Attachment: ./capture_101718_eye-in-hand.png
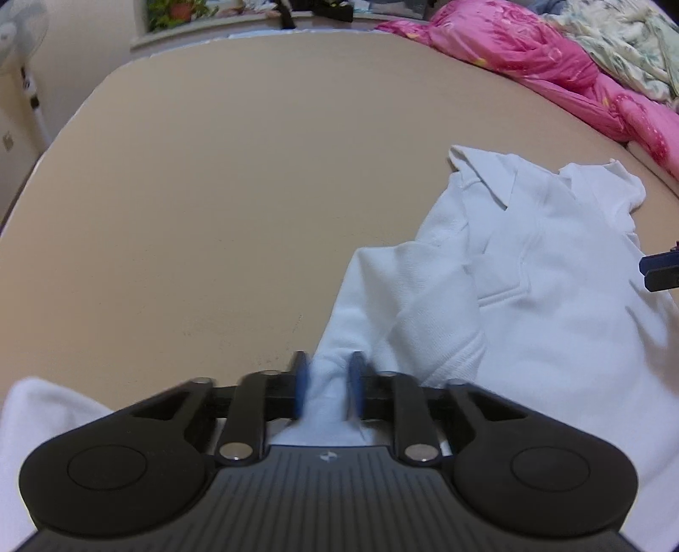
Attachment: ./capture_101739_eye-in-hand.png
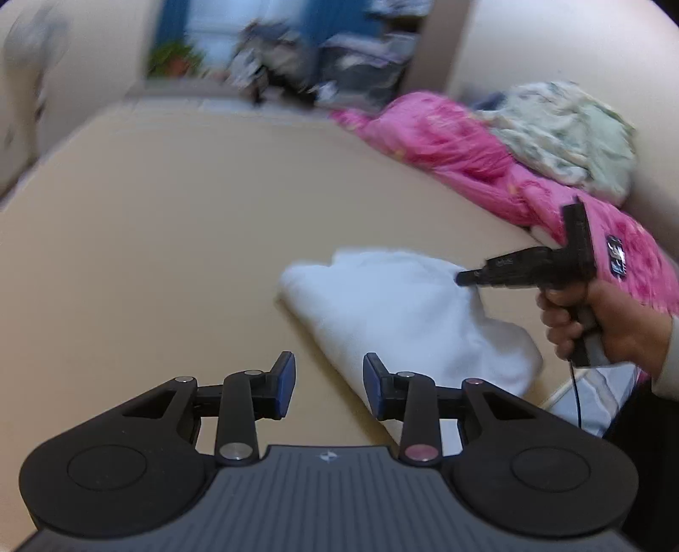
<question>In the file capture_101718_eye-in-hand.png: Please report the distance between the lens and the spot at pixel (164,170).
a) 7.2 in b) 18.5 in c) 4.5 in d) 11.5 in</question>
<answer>d</answer>
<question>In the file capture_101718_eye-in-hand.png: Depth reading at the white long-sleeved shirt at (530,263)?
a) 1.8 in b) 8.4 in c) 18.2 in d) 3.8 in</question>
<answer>b</answer>
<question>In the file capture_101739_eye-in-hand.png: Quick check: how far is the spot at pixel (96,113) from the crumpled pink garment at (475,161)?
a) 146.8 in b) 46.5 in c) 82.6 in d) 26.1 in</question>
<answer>c</answer>
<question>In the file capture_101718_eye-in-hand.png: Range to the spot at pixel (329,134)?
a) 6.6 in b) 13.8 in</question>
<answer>b</answer>
